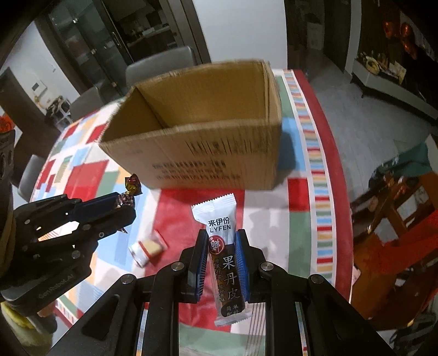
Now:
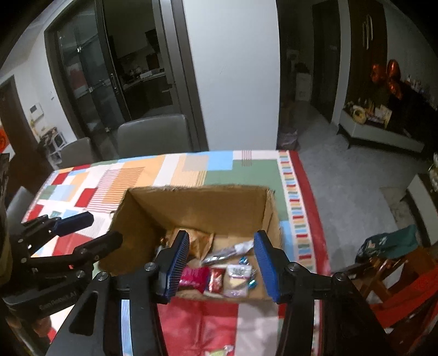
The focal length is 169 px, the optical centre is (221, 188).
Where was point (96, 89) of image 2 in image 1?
[99, 51]
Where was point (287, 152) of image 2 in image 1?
[291, 71]
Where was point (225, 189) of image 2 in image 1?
[224, 67]
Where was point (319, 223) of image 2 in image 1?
[326, 124]
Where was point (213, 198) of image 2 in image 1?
[213, 78]
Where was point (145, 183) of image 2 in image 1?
hidden
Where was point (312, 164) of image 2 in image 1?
[324, 105]
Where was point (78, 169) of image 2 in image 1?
[88, 116]
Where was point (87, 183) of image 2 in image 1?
[98, 122]
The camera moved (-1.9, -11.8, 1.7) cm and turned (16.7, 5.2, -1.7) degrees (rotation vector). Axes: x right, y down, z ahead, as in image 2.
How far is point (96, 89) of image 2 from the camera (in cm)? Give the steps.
In image 1: (99, 51)
Lens distortion: too large to triangulate
Estimated depth ≈ 109.2 cm
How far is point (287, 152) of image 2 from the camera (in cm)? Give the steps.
In image 1: (291, 71)
Lens distortion: too large to triangulate
Estimated depth ≈ 51.8 cm
